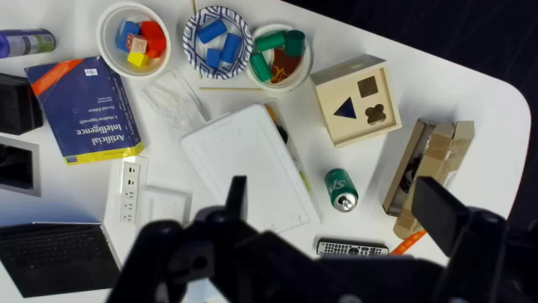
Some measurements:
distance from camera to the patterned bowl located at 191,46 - 0.691 m
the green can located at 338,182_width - 0.066 m
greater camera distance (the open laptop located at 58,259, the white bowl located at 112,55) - The open laptop
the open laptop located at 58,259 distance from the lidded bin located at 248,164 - 0.698 m
